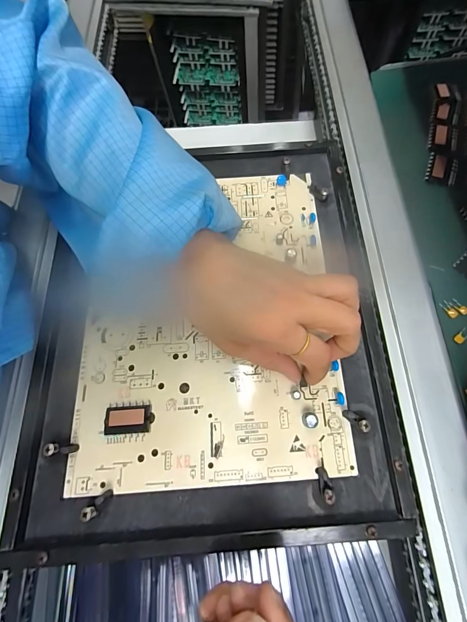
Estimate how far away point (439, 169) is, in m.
0.317
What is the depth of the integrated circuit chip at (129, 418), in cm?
24.5
